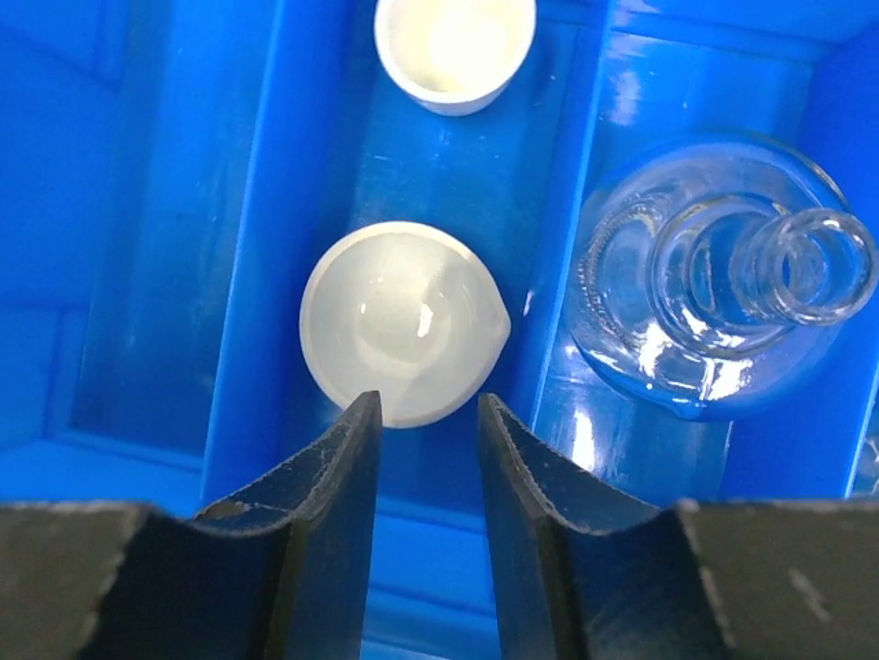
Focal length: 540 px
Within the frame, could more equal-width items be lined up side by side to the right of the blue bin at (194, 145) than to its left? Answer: yes
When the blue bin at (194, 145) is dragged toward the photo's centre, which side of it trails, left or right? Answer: left
